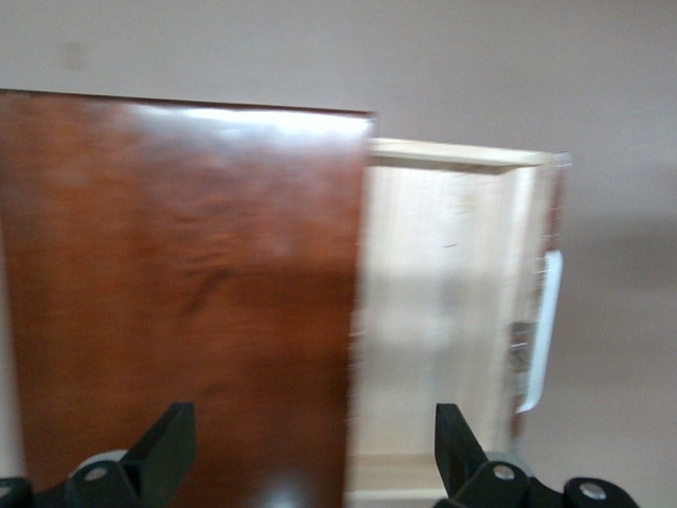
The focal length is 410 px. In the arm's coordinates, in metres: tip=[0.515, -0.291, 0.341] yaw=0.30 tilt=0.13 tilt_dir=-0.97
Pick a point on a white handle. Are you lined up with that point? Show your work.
White handle: at (536, 365)
Where the gripper would land: (320, 304)
Error right in the picture ≈ 0.189 m
Error up in the picture ≈ -0.075 m
Picture right, in the arm's axes = (cos(yaw), sin(yaw)) = (cos(0.30), sin(0.30)) = (0.955, 0.296)
Picture up, in the arm's axes = (-sin(yaw), cos(yaw)) = (-0.296, 0.955)
Move = error right × picture right + error up × picture up = 0.189 × (0.955, 0.296) + (-0.075) × (-0.296, 0.955) = (0.203, -0.016) m
New position = tip + move = (0.515, -0.291) + (0.203, -0.016) = (0.718, -0.307) m
Distance to move = √(0.203² + (-0.016)²) = 0.204 m
Lined up (within 0.02 m)? 0.204 ≥ 0.02, so no
